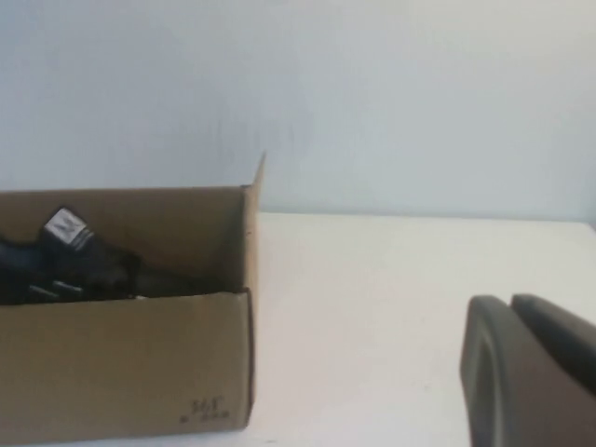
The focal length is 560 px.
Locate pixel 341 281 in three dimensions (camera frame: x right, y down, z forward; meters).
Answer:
(0.059, 0.059, 0.638)

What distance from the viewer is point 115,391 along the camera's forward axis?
0.406 m

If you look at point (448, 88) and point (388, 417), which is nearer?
point (388, 417)

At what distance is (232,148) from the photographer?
2.558ft

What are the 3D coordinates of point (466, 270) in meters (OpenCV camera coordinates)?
(0.207, 0.048, 0.662)

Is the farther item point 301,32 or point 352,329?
point 301,32

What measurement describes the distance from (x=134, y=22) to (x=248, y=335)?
19.34 inches

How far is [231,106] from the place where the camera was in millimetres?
752

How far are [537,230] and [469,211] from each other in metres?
0.091

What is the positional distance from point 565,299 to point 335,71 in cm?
38.2

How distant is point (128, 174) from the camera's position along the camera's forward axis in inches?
32.01

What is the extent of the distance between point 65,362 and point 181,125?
0.447 meters

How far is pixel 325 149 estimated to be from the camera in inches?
30.29

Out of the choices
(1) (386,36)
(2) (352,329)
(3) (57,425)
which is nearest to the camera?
(3) (57,425)

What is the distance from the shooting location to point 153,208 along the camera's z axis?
1.851 feet

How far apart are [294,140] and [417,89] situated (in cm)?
17.3

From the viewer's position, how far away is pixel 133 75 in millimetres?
744

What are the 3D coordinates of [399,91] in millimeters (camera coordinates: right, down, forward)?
(142, -178, 725)

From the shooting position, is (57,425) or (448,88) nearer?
(57,425)

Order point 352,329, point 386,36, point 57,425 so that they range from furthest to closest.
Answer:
point 386,36, point 352,329, point 57,425

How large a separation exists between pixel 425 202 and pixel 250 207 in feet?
1.189

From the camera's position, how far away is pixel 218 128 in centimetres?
76.8

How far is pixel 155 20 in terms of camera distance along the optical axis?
708mm
